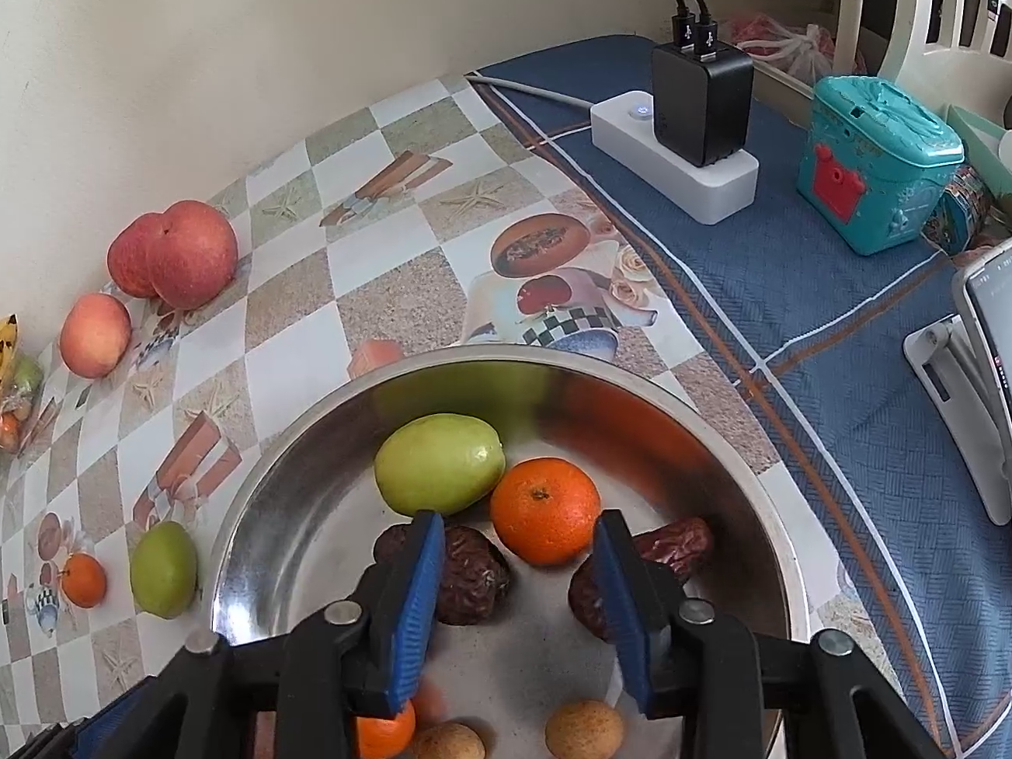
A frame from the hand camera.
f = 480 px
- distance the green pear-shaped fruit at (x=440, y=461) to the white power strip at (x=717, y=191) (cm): 19.4
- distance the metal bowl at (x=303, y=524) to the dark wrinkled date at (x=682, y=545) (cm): 15.6
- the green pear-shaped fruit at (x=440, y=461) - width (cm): 4.9
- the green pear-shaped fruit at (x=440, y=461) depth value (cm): 16.7
